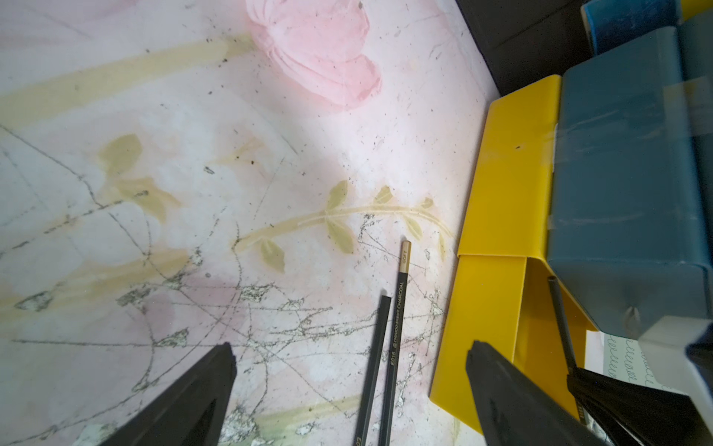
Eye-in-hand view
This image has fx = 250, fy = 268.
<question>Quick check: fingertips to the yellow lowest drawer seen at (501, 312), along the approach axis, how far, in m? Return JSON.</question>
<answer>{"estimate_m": 0.084}</answer>
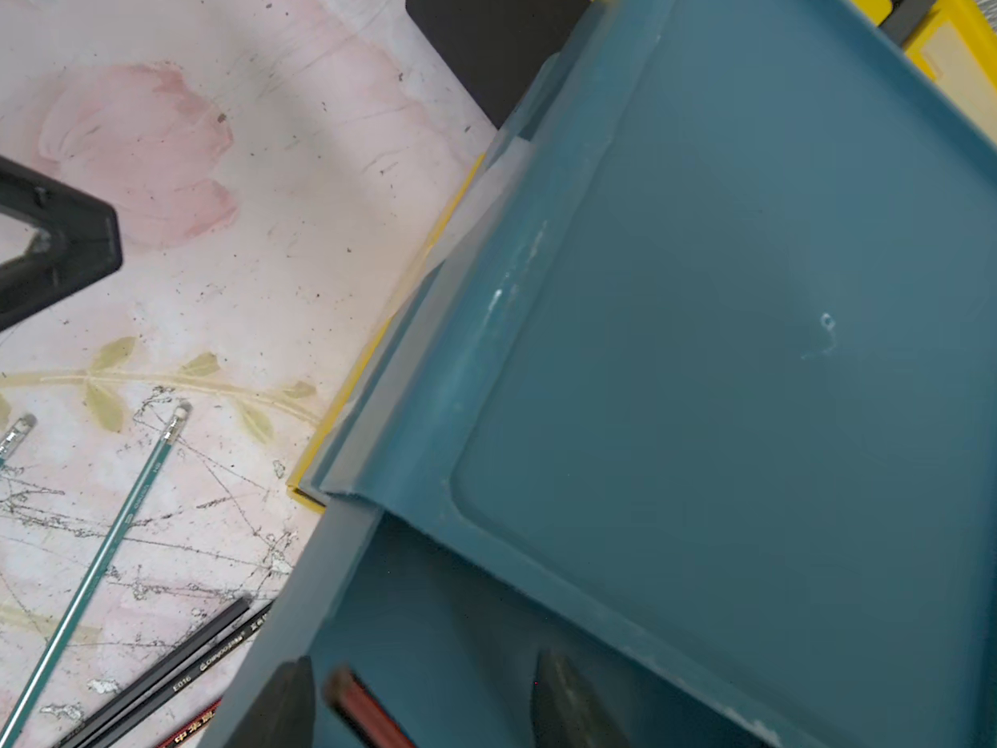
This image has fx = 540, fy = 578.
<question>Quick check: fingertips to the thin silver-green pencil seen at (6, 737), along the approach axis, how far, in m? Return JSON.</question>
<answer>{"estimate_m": 0.092}</answer>
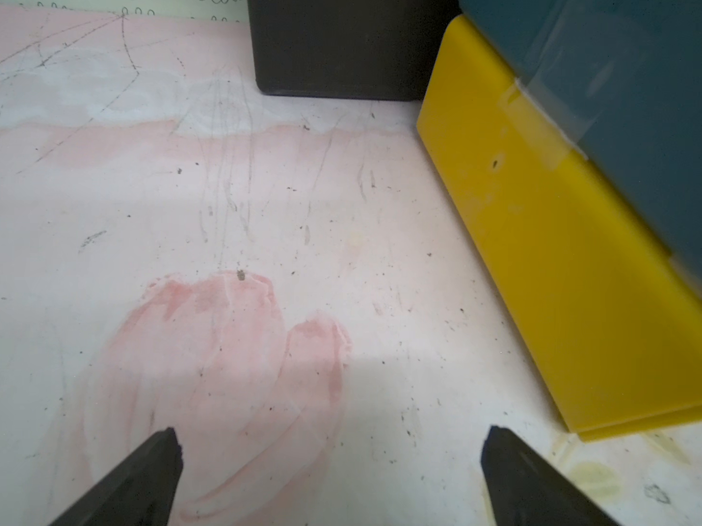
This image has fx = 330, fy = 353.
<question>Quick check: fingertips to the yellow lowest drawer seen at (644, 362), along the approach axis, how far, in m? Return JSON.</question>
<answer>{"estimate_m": 0.023}</answer>
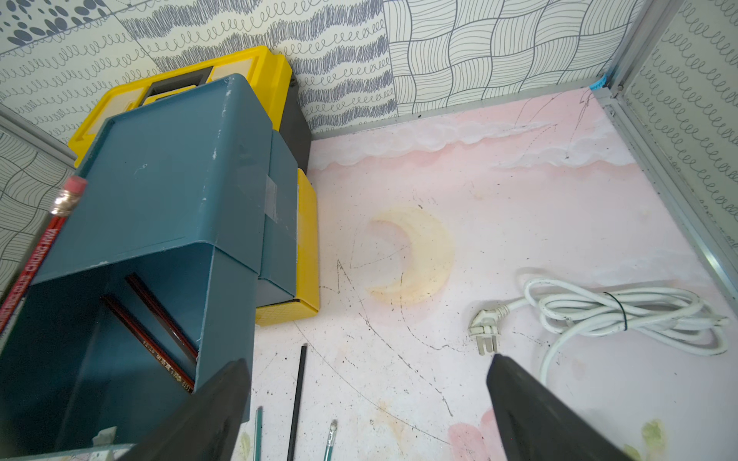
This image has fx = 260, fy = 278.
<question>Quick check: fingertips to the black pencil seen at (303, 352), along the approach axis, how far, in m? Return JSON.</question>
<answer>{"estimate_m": 0.181}</answer>
